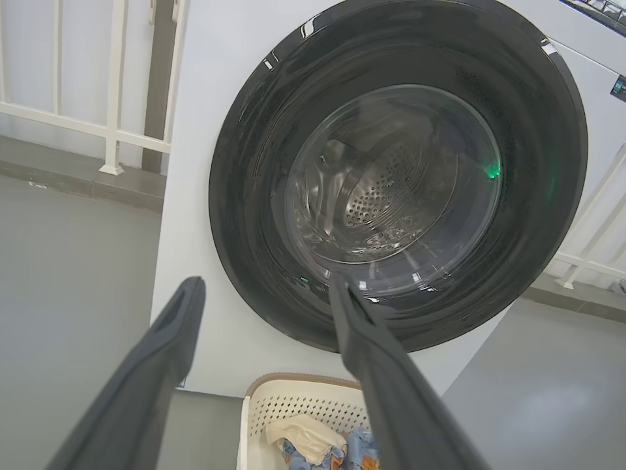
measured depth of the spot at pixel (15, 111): 34.1 in
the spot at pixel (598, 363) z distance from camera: 46.1 in
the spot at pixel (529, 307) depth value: 54.0 in
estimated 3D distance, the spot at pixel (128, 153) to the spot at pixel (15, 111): 13.8 in
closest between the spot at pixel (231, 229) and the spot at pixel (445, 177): the spot at pixel (231, 229)
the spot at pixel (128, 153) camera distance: 39.8 in
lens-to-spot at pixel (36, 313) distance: 21.6 in
